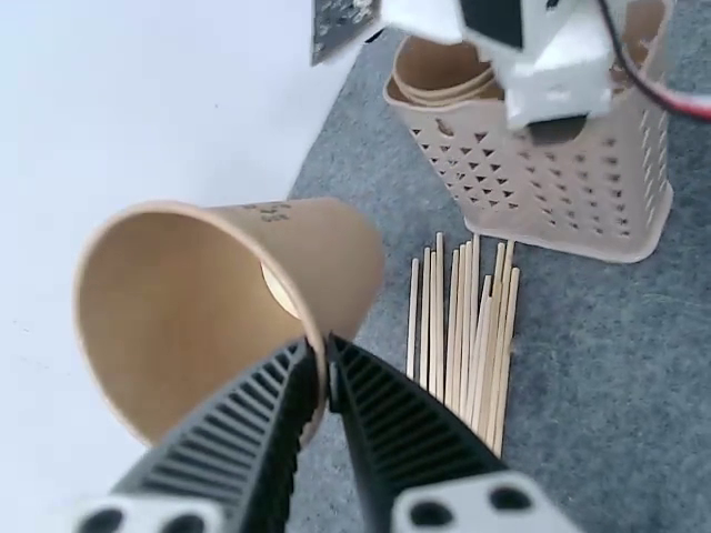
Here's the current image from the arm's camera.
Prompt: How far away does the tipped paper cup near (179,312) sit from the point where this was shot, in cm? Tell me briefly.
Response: About 17.9 centimetres.

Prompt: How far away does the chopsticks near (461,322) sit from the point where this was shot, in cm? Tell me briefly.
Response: About 35.9 centimetres.

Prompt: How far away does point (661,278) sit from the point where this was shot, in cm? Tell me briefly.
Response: About 31.8 centimetres.

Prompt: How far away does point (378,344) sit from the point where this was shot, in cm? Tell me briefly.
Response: About 38.2 centimetres.

